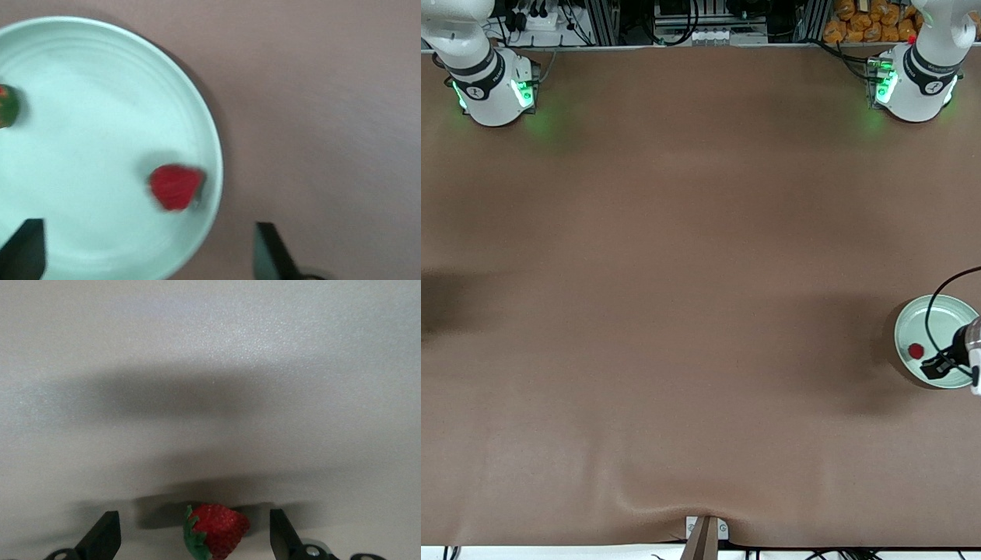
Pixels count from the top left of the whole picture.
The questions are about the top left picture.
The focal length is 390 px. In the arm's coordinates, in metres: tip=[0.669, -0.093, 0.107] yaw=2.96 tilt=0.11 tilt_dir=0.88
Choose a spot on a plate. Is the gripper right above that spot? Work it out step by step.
Plate: at (81, 156)
Spot straight below the gripper: (166, 169)
Error right in the picture ≈ -0.062 m
Error up in the picture ≈ 0.002 m
Picture right, in the arm's axes = (cos(yaw), sin(yaw)) = (cos(2.96), sin(2.96)) = (-0.984, 0.181)
Picture up, in the arm's axes = (-sin(yaw), cos(yaw)) = (-0.181, -0.984)
Move = error right × picture right + error up × picture up = -0.062 × (-0.984, 0.181) + 0.002 × (-0.181, -0.984) = (0.061, -0.013) m
Goal = tip + move = (0.669, -0.093) + (0.061, -0.013) = (0.730, -0.106) m
Distance to move = √(0.061² + (-0.013)²) = 0.062 m
Lined up (within 0.02 m)? 0.062 ≥ 0.02, so no
